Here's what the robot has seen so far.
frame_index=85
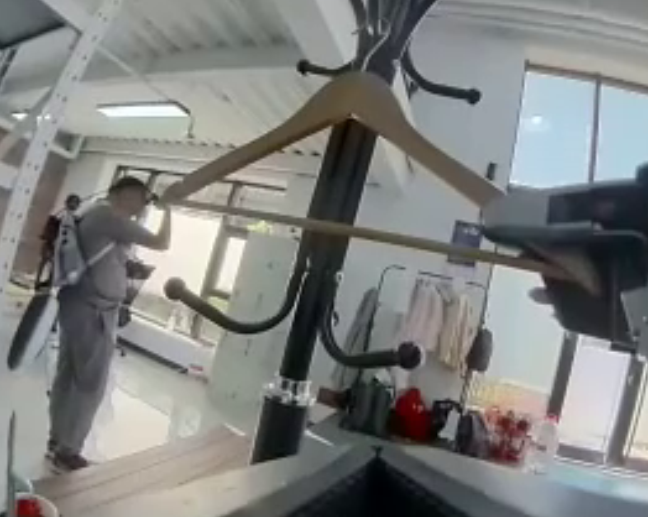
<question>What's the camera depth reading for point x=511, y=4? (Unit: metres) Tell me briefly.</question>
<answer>Maybe 3.47 m.</answer>
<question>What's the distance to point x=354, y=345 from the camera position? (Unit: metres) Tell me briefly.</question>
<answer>It's 3.53 m away.</answer>
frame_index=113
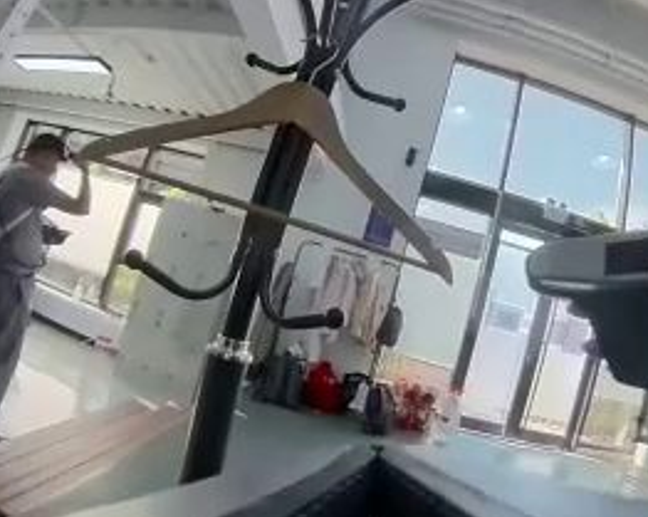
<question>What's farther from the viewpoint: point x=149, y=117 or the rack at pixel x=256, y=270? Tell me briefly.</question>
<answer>Point x=149, y=117 is more distant.</answer>
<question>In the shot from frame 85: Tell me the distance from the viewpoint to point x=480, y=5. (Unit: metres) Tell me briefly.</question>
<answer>Close to 3.64 m.</answer>
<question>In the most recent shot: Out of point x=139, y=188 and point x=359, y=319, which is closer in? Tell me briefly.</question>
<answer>Point x=359, y=319.</answer>
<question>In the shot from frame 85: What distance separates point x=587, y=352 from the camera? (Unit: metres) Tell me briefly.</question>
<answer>Roughly 3.22 m from the viewpoint.</answer>
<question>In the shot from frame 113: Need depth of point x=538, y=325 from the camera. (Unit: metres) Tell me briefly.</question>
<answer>3.85 m or so.</answer>
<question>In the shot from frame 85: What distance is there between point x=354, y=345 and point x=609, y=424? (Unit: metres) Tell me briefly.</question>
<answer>Around 2.82 m.</answer>
